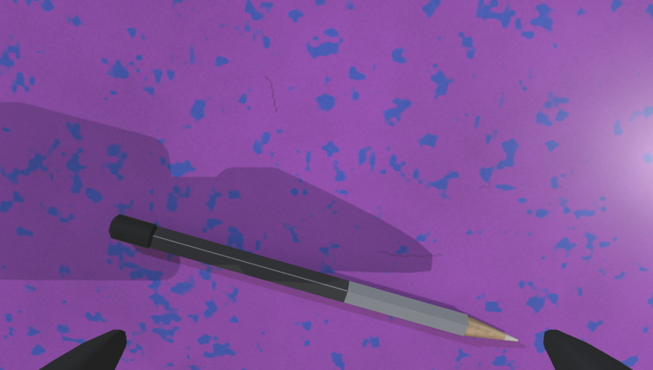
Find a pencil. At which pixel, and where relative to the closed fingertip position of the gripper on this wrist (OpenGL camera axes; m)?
[298, 277], offset (-0.010, 0.011, -0.020)

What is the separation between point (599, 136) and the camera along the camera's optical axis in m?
0.140

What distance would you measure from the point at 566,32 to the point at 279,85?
0.076 m

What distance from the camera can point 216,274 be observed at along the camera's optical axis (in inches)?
6.10

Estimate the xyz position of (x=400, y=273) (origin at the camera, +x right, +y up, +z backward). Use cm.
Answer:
(2.2, -2.7, -15.3)

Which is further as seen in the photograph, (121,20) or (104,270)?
(104,270)

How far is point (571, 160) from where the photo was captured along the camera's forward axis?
0.465 feet

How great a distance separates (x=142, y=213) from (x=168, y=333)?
0.133 feet

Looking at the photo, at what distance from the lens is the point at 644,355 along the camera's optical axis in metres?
0.160

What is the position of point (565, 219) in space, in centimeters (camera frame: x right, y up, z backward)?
(6.9, -1.0, -14.7)

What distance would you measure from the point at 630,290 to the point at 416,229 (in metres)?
0.068

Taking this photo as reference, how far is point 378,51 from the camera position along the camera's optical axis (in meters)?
0.134

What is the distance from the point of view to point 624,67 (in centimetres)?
13.4

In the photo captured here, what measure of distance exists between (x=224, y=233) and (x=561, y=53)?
10.5cm

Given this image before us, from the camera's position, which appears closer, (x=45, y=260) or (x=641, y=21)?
(x=641, y=21)

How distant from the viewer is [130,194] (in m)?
0.148

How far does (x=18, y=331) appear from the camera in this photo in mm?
162
